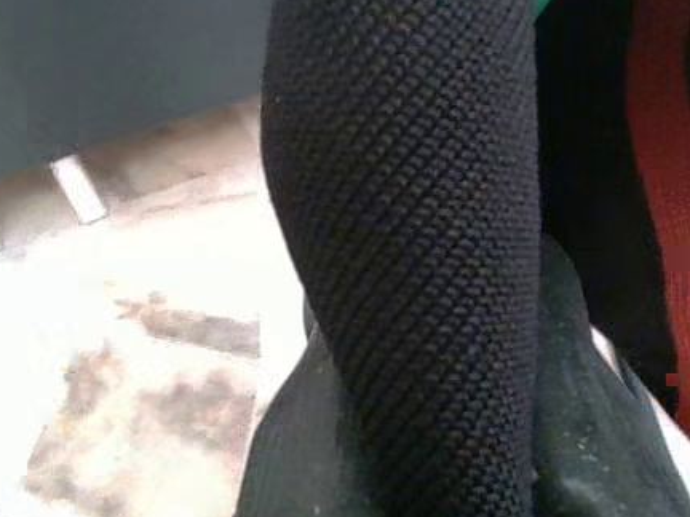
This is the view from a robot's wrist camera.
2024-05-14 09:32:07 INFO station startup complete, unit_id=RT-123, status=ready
(1) Order the spot at pixel column 192, row 67 and the point located at column 411, row 182 by distance to the camera: which is closest?
Solution: the point located at column 411, row 182
(2) How far is the spot at pixel column 19, row 342 from me, looking through this camera?
Solution: 39.5in
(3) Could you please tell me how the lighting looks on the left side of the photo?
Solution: Very bright and overexposed
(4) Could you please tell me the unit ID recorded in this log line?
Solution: RT-123
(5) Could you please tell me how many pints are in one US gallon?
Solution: 8 pints
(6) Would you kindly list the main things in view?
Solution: Dark textured fabric-like item, dark gripper-like parts, pale surface, red area
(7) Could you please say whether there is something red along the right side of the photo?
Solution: Yes, there is
